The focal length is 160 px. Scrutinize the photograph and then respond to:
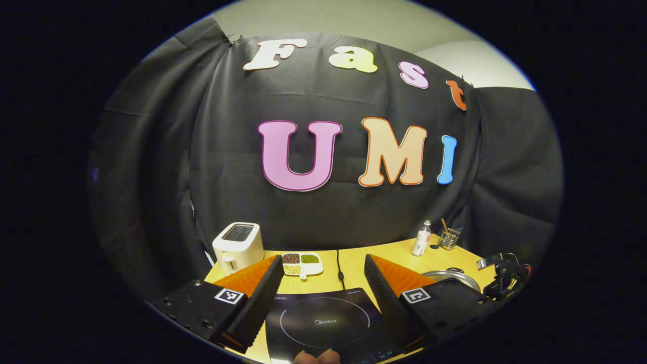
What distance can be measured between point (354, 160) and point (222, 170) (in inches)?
19.98

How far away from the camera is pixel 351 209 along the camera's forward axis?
63.2cm

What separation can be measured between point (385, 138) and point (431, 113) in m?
0.348

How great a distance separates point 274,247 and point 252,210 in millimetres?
209

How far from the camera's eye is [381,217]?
26.13 inches

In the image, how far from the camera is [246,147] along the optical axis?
530 mm

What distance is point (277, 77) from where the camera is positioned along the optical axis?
19.27 inches

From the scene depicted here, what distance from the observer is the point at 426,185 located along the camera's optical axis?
666 mm

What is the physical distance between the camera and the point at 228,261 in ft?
1.158

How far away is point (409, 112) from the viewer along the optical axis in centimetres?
57.5

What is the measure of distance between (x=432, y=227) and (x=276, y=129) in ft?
3.124

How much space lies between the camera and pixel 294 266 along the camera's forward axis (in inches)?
19.77

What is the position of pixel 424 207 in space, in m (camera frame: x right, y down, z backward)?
(0.507, 0.126, -0.696)

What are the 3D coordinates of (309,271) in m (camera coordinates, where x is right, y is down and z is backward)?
(-0.049, 0.338, -0.485)

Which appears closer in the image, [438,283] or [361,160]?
[438,283]

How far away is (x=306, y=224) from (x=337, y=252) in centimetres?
19.8

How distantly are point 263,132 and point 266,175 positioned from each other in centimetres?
17.6

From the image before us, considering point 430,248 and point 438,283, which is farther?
point 430,248

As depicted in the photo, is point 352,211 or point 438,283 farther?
point 352,211

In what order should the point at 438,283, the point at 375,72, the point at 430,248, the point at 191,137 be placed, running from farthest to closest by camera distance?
the point at 430,248, the point at 375,72, the point at 191,137, the point at 438,283

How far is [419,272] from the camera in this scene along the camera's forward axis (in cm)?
44.5

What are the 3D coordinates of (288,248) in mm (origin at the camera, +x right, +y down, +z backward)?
(-150, 312, -635)

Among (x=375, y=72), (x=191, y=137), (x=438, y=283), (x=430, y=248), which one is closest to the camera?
(x=438, y=283)
